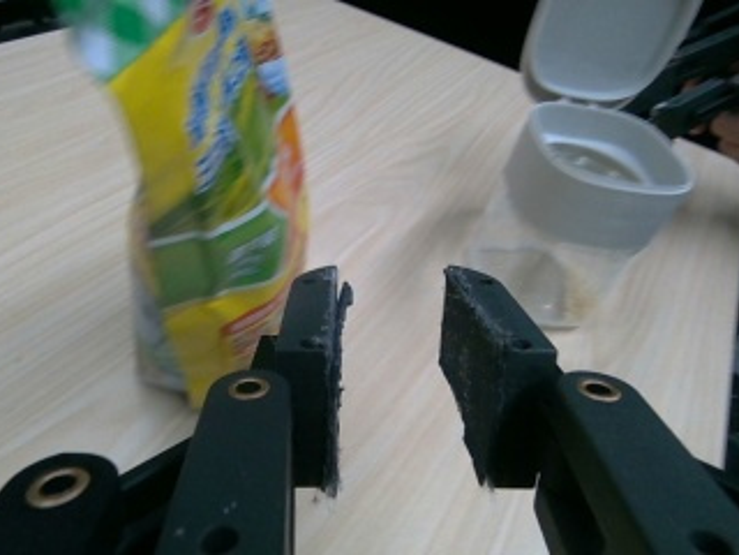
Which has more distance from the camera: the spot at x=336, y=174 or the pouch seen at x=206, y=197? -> The farther one is the spot at x=336, y=174.
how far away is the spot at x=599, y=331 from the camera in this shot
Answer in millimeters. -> Roughly 307 millimeters.
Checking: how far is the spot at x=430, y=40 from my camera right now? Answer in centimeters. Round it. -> 59 centimeters, roughly.
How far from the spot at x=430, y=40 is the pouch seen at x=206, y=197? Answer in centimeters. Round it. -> They're about 56 centimeters apart.
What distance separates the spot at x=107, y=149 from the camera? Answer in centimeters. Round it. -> 34 centimeters.
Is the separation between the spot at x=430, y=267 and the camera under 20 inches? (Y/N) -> Y
